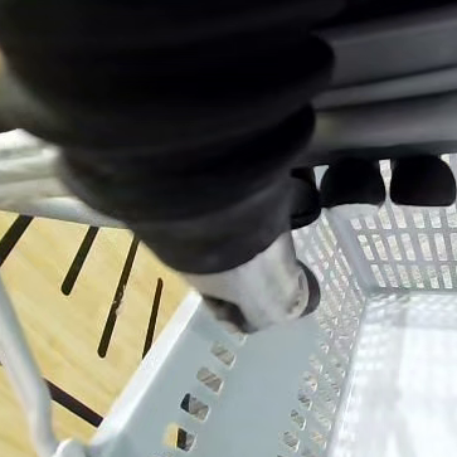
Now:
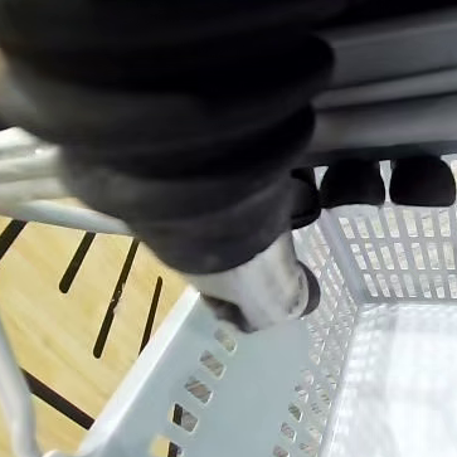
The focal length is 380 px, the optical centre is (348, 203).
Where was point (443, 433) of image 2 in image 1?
[424, 411]
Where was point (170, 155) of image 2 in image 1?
on the gripper
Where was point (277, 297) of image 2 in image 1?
on the gripper
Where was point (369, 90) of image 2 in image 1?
on the gripper
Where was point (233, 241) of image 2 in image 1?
on the gripper
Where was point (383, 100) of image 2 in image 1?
on the gripper
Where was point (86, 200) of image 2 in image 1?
on the gripper
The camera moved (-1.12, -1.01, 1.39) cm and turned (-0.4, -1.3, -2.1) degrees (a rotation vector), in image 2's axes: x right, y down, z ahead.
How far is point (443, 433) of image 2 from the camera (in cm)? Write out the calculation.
Same point in image 1: (424, 411)
Lens distortion: small
Corrected for the turn = (424, 411) rotated by (0.4, 1.3, 2.1) degrees = (425, 411)
Disparity in y = 411 - 433 = -22 px
Pixels from centre = 411 - 203 = 208 px
Depth = (focal length * move down - pixels from centre * move ahead) / disparity = (380 * (-1.01) - 208 * 1.39) / (-22) = (-383.8 - 289.12) / (-22) = -672.92 / (-22) = 30.6 cm
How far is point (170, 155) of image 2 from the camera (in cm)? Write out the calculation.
Same point in image 1: it moves with the camera, so can't triangulate
Depth by eye ≈ 5.5 cm
